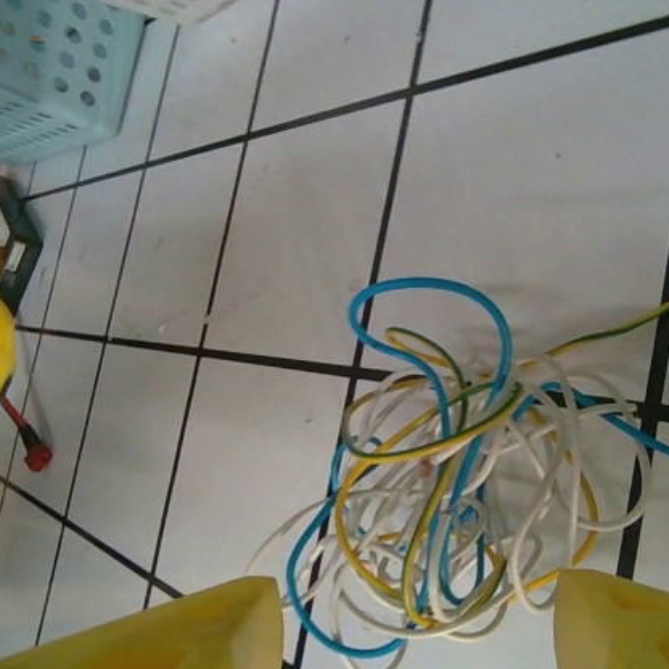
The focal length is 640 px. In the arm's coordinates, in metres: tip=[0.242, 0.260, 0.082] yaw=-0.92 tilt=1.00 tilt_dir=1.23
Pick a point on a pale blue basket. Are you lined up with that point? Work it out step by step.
Pale blue basket: pixel (18, 69)
Where the gripper would land if lowered vertically: (618, 594)
Offset right in the image ~ -0.267 m
Offset up in the image ~ 0.270 m
Image right, in the arm's axes = (cos(yaw), sin(yaw)) = (cos(-0.92), sin(-0.92)) = (0.606, -0.796)
Image up, in the arm's axes = (-sin(yaw), cos(yaw)) = (0.796, 0.606)
Move = offset right * image right + offset up * image up = -0.267 * (0.606, -0.796) + 0.270 * (0.796, 0.606) = (0.053, 0.376) m
Target = tip + move = (0.242, 0.260) + (0.053, 0.376) = (0.295, 0.636) m
Distance to move = sqrt(0.053**2 + 0.376**2) = 0.380 m
Lined up (within 0.02 m)? 0.380 >= 0.02, so no
